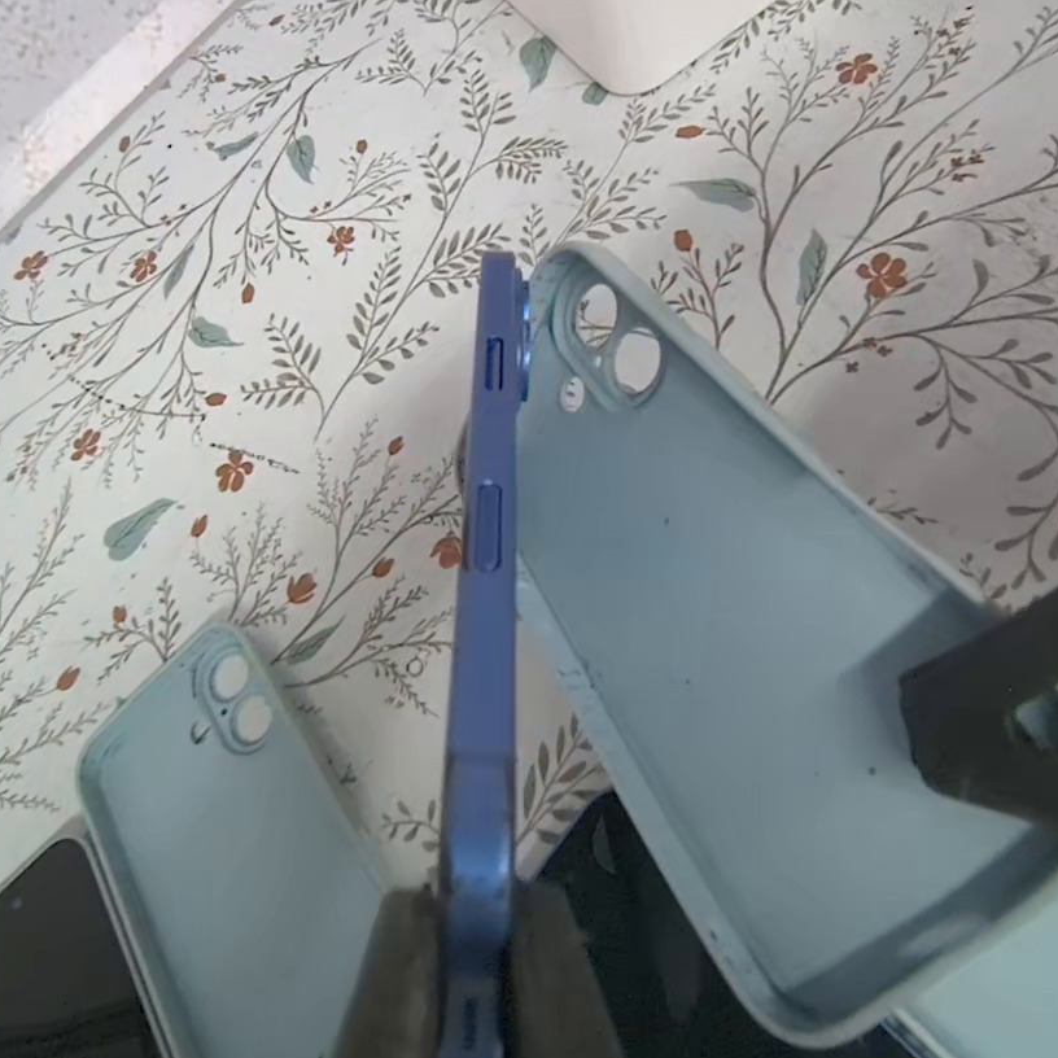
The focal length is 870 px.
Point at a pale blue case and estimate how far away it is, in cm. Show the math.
Position in the image: (237, 862)
Opposite edges: (131, 960), (380, 872)
Size in the image = sqrt((380 - 131)^2 + (960 - 872)^2) = 264 px
Real size: about 8.1 cm
Depth = focal length * real size / size in the image = 870 * 8.1 / 264 = 26.7 cm
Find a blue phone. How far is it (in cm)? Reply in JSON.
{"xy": [480, 809], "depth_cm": 9.3}
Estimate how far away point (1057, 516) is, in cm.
23.8
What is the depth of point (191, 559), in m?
0.331
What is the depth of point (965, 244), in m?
0.283
